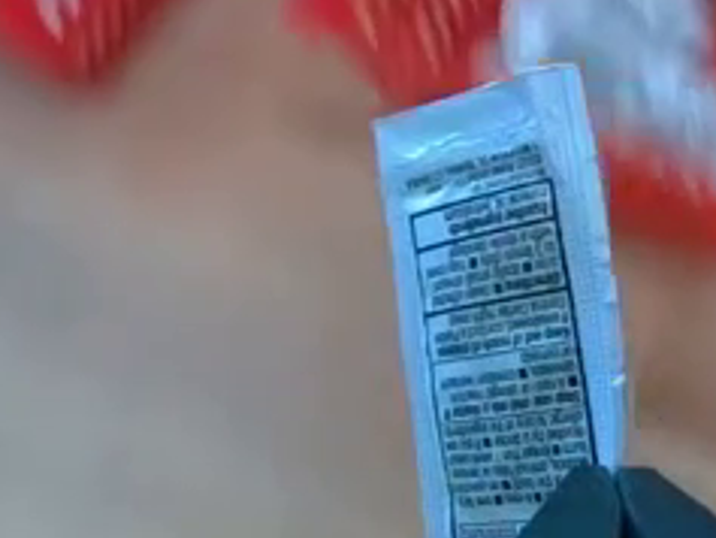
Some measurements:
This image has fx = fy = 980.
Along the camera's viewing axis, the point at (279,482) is 22.6cm out.
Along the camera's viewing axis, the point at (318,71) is 26.8cm out.
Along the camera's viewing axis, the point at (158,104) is 27.4cm out.
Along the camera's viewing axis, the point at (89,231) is 26.2cm out.
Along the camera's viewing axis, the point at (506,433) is 13.3cm out.
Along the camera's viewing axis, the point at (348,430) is 22.7cm out.
